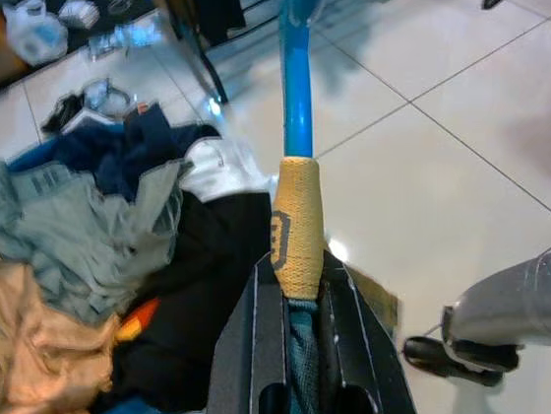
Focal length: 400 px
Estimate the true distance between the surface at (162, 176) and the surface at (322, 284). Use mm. They're about 264 millimetres apart.
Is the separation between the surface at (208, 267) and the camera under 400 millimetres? yep
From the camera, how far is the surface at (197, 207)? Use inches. 13.1 inches, roughly.
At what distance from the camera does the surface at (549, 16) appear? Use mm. Roughly 1341 millimetres.
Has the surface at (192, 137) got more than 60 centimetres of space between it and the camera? nope
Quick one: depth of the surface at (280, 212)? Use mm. I'd estimate 88 millimetres.
